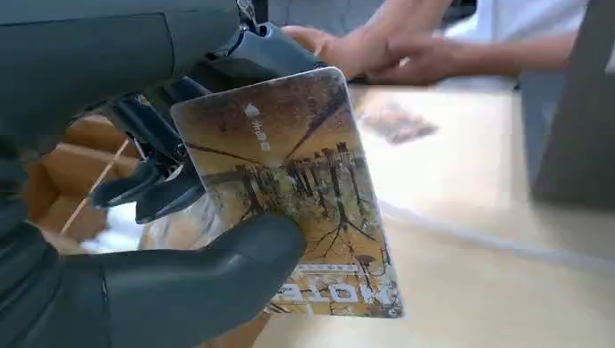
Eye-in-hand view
**Question:** Quick one: the surface at 371,330 nearer the lens than the surface at 37,185?
**Answer:** Yes

**Question:** Of the surface at 467,53 and the surface at 310,22, is the latter farther from the camera?
**Answer:** Yes

**Question:** What distance separates the surface at 342,327 from the camera, in m? No need to be exact. Leave out the unit.
**Answer:** 0.23

**Question:** Give me the depth of the surface at 234,343. I need it in m. No need to be exact. Leave out the unit.
**Answer:** 0.21

**Question:** Report the depth value at the surface at 564,111. I need it in m. No need to be exact. Leave out the unit.
**Answer:** 0.21

**Question:** what is distance between the surface at 37,185 and the surface at 234,343
I need it in m. No need to be exact. Leave out the unit.
**Answer:** 0.20

